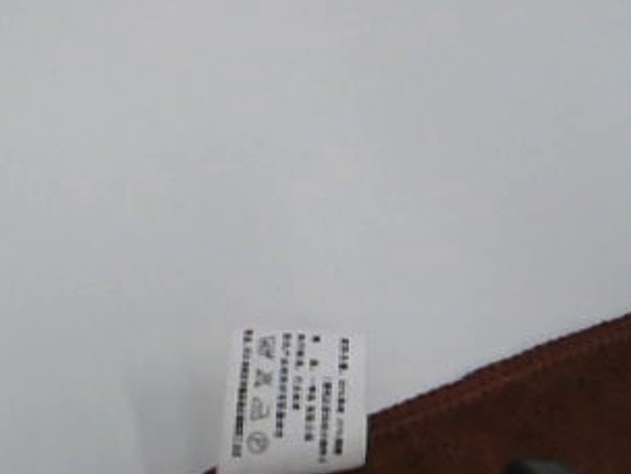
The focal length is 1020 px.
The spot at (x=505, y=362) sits 9 inches from the camera.
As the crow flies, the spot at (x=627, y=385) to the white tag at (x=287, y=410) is 3 inches.
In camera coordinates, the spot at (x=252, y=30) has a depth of 12 inches.
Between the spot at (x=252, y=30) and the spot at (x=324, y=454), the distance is 5 inches.
